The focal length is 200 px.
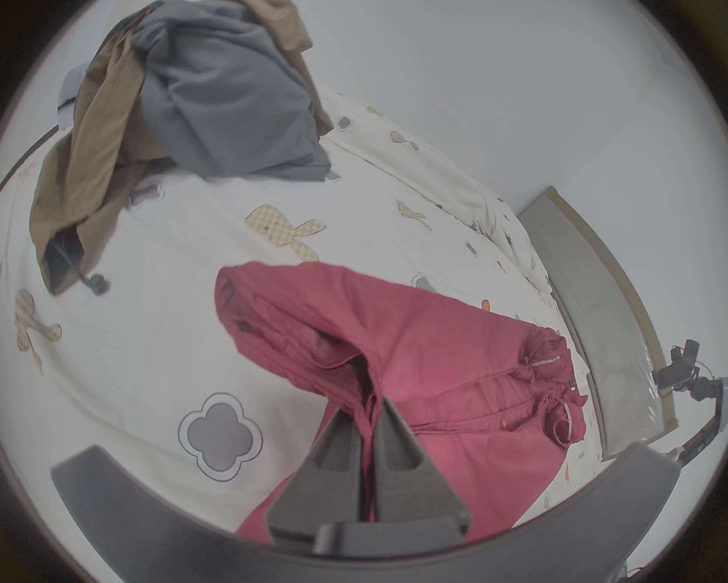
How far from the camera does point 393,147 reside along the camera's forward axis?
16.48 inches

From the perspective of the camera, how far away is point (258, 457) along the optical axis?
0.272 feet

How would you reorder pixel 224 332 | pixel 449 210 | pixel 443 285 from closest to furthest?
pixel 224 332
pixel 443 285
pixel 449 210

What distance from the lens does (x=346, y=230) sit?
22.4 centimetres

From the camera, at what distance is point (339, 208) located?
9.54 inches

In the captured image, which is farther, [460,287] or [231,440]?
[460,287]

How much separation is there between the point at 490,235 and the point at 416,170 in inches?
11.94

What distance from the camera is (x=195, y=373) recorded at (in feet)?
0.293

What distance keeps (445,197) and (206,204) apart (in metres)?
0.513

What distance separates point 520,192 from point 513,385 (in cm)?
133.4

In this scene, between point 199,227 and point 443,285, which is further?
point 443,285

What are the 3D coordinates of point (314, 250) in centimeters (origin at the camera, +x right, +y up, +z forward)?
(-4.7, 4.0, 18.4)

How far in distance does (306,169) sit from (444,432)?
32.9cm

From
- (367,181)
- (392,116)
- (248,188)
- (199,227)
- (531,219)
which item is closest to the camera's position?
(199,227)

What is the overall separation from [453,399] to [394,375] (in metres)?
0.068

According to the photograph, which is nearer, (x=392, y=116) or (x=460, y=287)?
(x=460, y=287)

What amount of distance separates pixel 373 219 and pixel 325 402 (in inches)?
9.15

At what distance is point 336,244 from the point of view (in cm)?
20.3

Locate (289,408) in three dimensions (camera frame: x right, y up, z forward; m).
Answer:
(-0.046, -0.071, 0.106)

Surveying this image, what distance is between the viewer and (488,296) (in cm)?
32.8

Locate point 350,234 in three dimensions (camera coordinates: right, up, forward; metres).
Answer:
(-0.015, 0.068, 0.224)

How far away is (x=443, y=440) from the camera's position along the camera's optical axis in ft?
0.400

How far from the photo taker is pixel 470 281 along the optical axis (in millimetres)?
317
